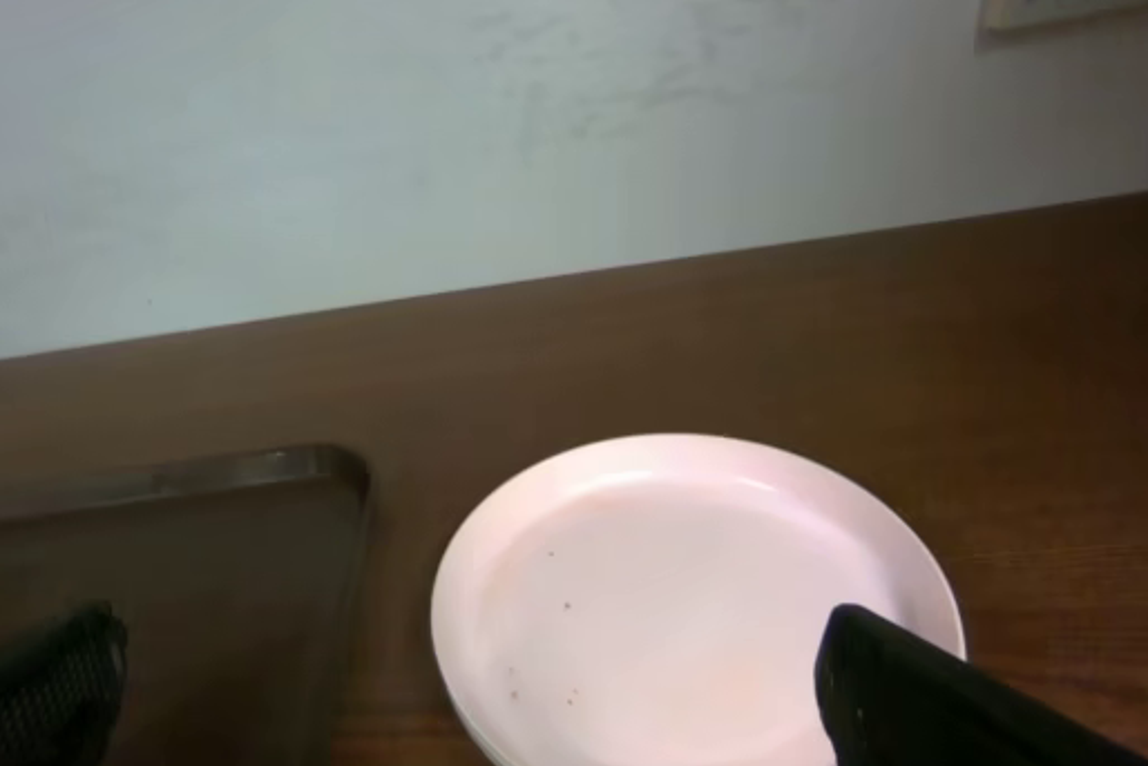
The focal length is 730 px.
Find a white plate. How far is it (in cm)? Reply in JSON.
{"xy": [648, 568], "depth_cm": 31.6}
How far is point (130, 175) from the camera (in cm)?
55.5
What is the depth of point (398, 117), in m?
0.52
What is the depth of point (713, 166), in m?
0.52
